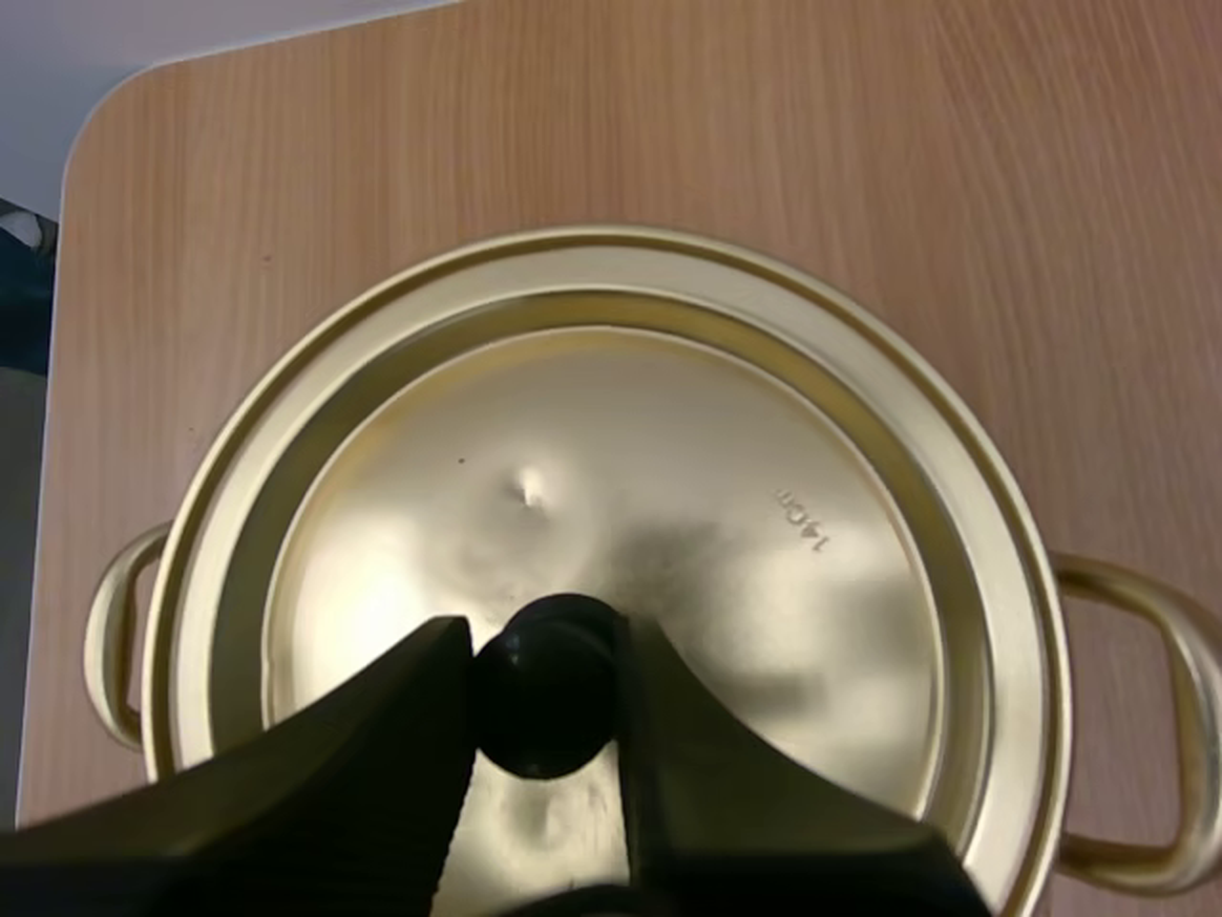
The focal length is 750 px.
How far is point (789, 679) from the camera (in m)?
0.14
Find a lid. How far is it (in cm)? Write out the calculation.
Pixel: (646, 421)
Edges: (202, 469), (1054, 607)
Span in pixels = sqrt((1054 - 202)^2 + (607 - 469)^2) = 863 px
True span ≈ 17.7 cm
Depth = focal length * true span / span in pixels = 750 * 17.7 / 863 = 15.4 cm
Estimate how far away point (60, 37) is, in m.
0.28
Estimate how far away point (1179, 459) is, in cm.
19.9
